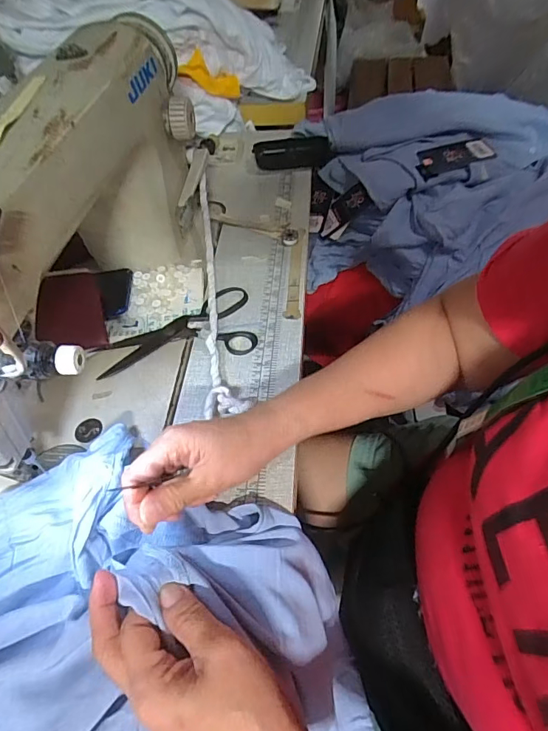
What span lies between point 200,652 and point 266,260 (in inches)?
16.29

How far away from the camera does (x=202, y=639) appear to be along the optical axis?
244 mm

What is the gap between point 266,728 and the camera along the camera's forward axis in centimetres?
22.4

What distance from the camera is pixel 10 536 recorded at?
1.118ft

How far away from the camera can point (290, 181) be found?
25.71 inches

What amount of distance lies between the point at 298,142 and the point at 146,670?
68.5cm

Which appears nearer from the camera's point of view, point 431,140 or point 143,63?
point 143,63

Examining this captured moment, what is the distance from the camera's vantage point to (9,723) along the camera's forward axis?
276 mm

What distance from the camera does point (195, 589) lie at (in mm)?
279

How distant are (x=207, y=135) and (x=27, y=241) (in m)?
0.567

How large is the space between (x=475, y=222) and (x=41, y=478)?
0.593m

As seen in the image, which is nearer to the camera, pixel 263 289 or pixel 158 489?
pixel 158 489

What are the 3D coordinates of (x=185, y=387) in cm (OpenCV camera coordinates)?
(-8.5, 2.1, 43.3)

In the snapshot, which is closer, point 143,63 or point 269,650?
point 269,650

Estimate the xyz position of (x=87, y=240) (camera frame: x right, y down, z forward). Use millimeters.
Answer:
(-207, -139, 500)

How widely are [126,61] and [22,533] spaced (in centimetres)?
42.6

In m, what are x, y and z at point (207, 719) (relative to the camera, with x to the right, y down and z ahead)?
(-0.033, 0.176, 0.224)

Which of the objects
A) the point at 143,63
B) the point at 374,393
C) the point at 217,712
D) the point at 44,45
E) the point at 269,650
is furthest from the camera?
the point at 44,45

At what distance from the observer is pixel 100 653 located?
0.256 meters

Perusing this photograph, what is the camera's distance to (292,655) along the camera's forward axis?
0.290 m

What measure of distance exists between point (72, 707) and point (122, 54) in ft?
1.711

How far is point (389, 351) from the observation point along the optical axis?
14.55 inches

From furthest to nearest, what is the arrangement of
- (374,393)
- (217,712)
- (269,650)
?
(374,393)
(269,650)
(217,712)
